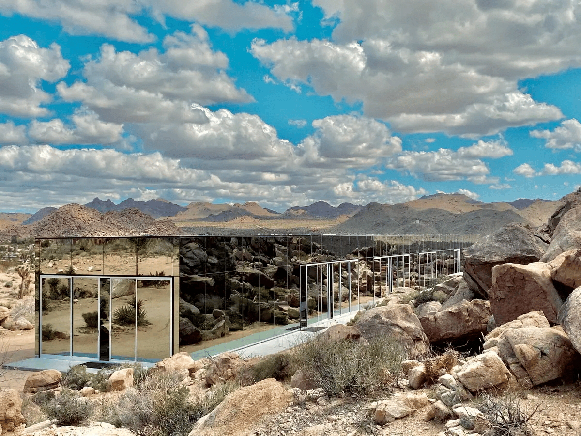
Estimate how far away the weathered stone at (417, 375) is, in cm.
702.0
